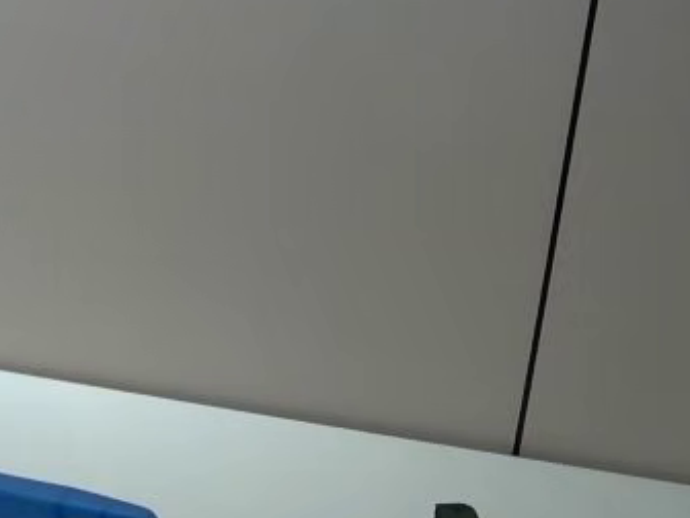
### Guess how far the surface at (461, 469) is from the lens.
Options: 98 centimetres | 31 centimetres | 55 centimetres
55 centimetres

### Range to the surface at (185, 17)?
Options: 78 centimetres | 54 centimetres
54 centimetres

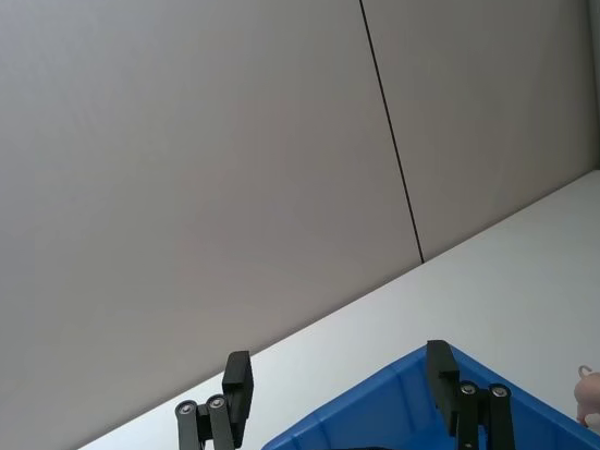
### Guess how far the surface at (186, 40) is from the lens.
Options: 47 centimetres | 84 centimetres
47 centimetres

### Range to the surface at (423, 404)?
Options: 69 centimetres | 36 centimetres
36 centimetres

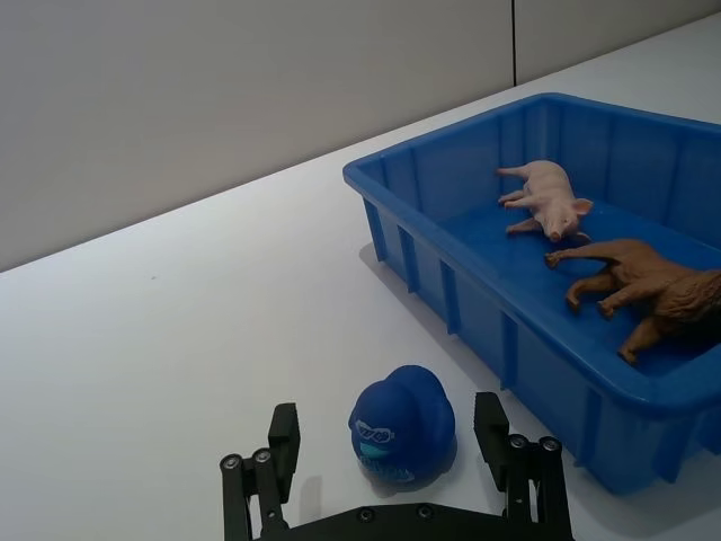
### Guess how far the surface at (567, 440) is from the lens.
Options: 77 centimetres | 37 centimetres | 18 centimetres
18 centimetres

### Range to the surface at (562, 493)?
Options: 26 centimetres | 14 centimetres | 88 centimetres | 48 centimetres
14 centimetres

